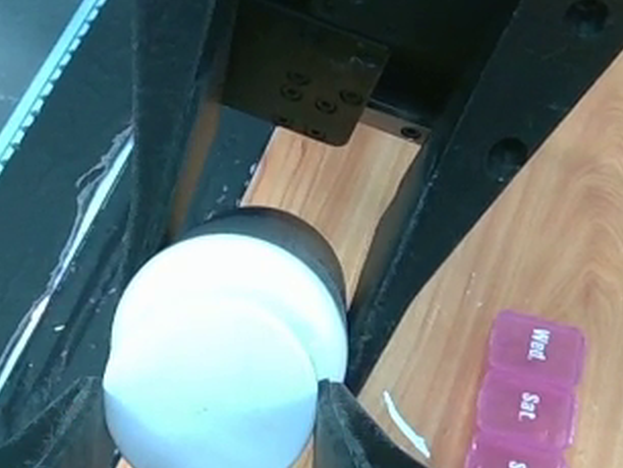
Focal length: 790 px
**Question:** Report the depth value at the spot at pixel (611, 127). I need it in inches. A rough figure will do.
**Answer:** 17 in or so.

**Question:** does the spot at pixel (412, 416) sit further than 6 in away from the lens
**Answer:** Yes

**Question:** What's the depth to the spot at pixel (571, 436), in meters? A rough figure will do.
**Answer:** 0.33 m or so.

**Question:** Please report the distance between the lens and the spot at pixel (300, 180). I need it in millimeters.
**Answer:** The depth is 404 mm.

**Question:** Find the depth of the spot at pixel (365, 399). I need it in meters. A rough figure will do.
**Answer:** Maybe 0.35 m.

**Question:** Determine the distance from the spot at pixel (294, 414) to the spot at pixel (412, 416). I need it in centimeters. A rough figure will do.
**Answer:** I'd say 22 cm.

